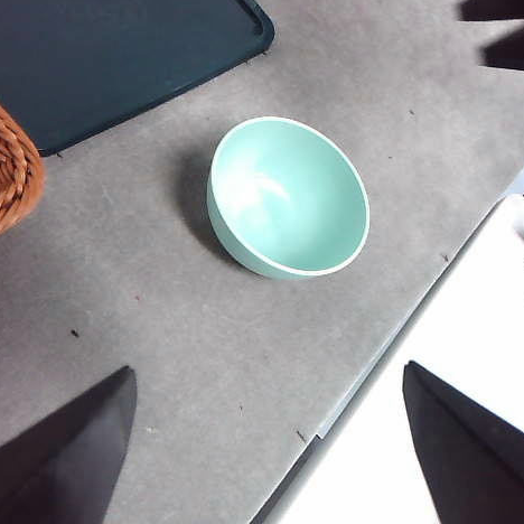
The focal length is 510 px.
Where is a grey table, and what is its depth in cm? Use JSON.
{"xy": [129, 323], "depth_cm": 31.9}
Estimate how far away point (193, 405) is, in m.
0.32
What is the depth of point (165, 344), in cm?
32.4
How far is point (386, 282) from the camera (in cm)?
42.2
